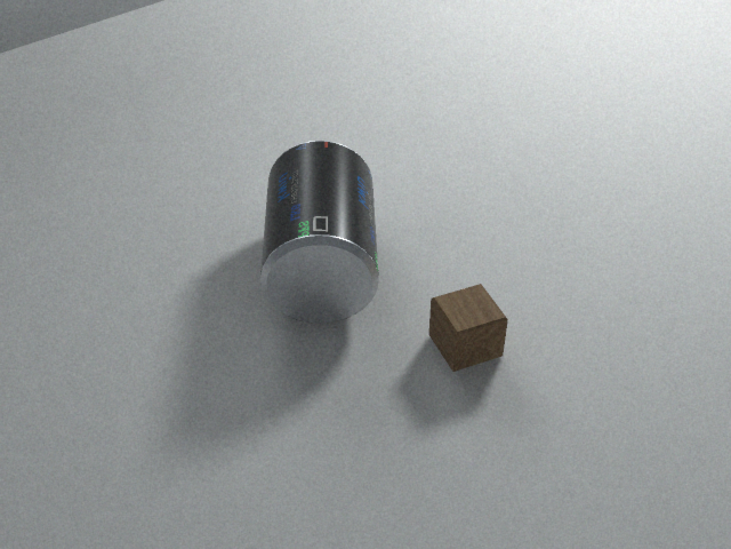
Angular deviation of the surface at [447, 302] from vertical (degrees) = 90
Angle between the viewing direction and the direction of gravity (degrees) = 48
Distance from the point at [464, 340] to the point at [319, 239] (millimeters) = 106
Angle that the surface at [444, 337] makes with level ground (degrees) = 90
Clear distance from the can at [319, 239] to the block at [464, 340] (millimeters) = 35
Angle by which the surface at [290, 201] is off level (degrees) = 29
